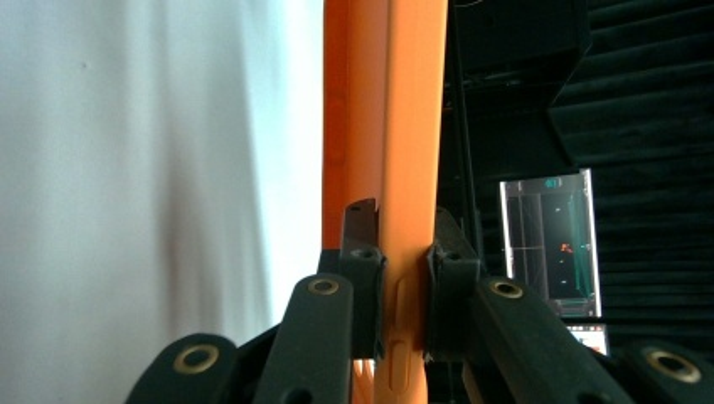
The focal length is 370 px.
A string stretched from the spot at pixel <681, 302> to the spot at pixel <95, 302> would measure 217 centimeters.
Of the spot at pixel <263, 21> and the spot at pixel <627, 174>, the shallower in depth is the spot at pixel <263, 21>.
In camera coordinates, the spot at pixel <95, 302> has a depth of 11 centimeters.
